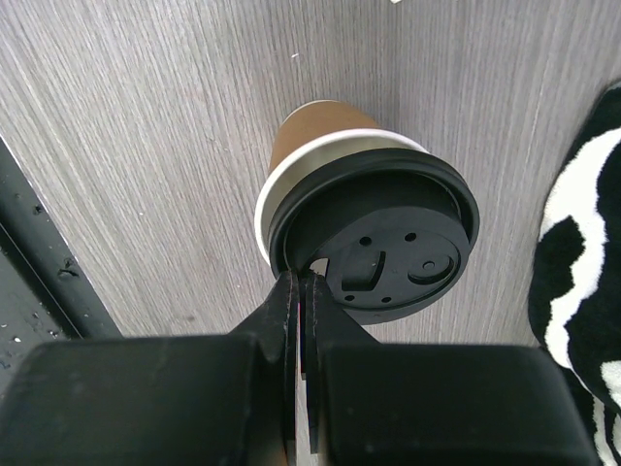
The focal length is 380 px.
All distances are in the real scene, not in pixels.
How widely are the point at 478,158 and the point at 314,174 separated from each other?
18.2cm

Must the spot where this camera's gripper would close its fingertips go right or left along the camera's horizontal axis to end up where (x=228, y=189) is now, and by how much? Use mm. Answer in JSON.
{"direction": "left", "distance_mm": 53}

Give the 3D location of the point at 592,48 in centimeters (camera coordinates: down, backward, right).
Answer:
(-11.3, -23.1, 17.2)

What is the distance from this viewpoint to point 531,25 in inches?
8.63

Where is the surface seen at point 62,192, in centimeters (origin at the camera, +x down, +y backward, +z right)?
(-2.6, -24.1, -16.0)

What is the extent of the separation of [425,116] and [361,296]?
143 mm

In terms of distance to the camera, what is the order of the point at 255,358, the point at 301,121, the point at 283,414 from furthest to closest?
the point at 301,121, the point at 283,414, the point at 255,358

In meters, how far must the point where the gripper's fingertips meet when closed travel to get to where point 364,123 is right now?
0.074

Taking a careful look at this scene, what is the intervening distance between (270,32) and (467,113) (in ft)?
0.439

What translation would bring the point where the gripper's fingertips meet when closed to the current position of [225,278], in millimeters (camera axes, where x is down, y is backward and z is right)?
(18, -150, -65)

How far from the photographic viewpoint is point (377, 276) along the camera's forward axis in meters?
0.150

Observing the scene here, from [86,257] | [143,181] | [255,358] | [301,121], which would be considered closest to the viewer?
[255,358]

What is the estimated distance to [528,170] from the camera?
0.278 metres

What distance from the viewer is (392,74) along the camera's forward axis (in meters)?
0.225

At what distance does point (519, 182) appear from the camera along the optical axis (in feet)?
0.926

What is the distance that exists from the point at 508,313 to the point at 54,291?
1.337 ft

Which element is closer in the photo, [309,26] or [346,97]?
[309,26]

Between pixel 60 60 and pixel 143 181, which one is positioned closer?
pixel 60 60

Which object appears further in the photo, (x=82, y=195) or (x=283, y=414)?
(x=82, y=195)

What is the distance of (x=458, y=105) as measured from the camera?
24.2 centimetres

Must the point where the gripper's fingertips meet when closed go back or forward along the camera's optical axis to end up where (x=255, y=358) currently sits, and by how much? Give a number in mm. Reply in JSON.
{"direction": "back", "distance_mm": 109}

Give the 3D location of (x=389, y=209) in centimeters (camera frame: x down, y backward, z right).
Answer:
(-0.8, -12.3, 2.5)

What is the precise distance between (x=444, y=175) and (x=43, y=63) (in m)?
0.211

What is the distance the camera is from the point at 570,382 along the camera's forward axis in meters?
0.381

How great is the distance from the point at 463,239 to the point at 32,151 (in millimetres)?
243

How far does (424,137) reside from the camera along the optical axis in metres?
0.252

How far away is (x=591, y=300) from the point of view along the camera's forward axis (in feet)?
1.006
